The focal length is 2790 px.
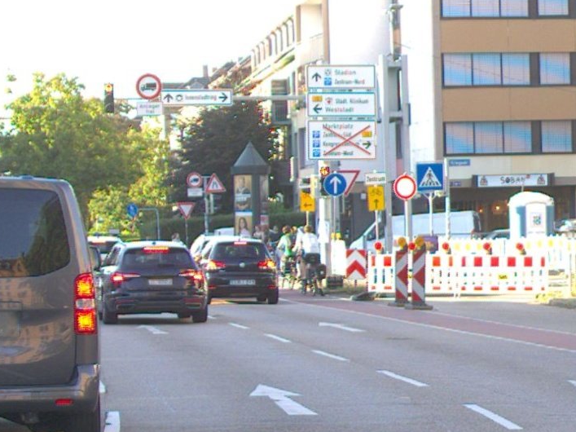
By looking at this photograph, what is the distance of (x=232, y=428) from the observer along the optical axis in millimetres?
21382

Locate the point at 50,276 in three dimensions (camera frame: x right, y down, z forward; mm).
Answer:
(-1530, 390, 18112)

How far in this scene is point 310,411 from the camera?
23.3 metres

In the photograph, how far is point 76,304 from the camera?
59.6ft

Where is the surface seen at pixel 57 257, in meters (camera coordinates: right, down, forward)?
(-1.50, 0.27, 18.28)

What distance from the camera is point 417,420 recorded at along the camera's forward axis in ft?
72.4

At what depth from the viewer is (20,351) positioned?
18.1 m

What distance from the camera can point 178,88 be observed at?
7681 cm

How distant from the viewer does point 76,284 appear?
1819 cm

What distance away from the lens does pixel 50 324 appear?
18.1 metres

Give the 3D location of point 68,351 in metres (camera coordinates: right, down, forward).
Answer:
(-1.42, 0.87, 18.13)

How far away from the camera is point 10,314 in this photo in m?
18.1
